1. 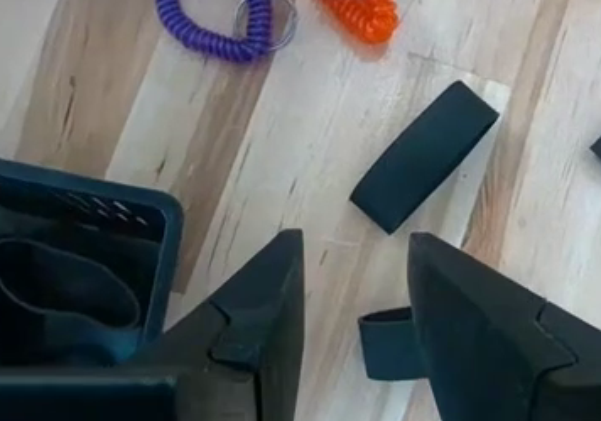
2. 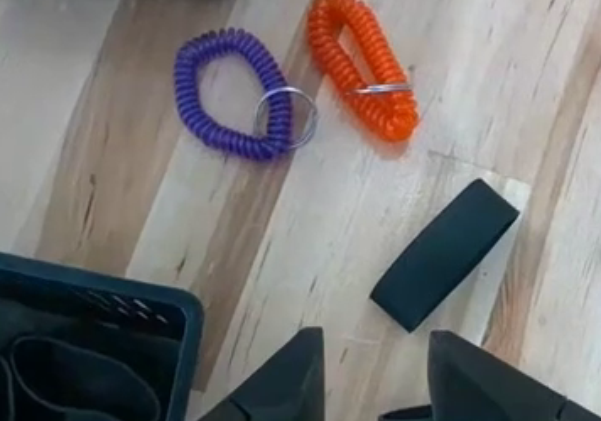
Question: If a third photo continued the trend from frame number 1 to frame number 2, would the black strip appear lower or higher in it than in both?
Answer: lower

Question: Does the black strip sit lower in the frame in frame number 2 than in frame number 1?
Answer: yes

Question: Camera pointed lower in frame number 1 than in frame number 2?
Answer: yes

